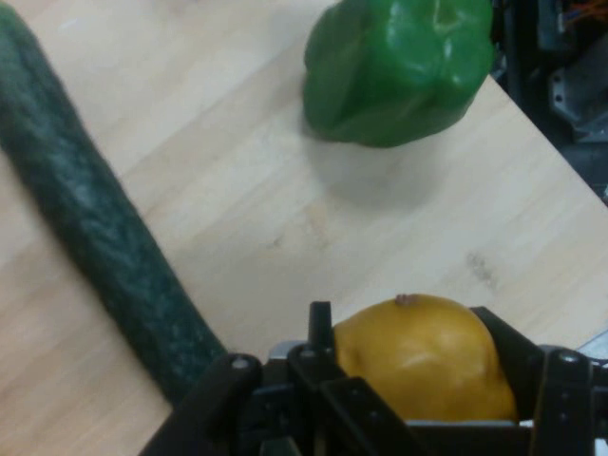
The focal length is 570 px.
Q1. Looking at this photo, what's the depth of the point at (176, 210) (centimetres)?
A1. 29.1 centimetres.

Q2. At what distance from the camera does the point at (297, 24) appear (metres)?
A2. 0.305 metres.

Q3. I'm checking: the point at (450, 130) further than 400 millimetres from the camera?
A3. No.

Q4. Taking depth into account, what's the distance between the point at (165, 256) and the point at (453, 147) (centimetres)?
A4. 15.8 centimetres.

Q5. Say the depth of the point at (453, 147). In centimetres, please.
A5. 30.1 centimetres.

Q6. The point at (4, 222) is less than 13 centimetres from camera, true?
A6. No.

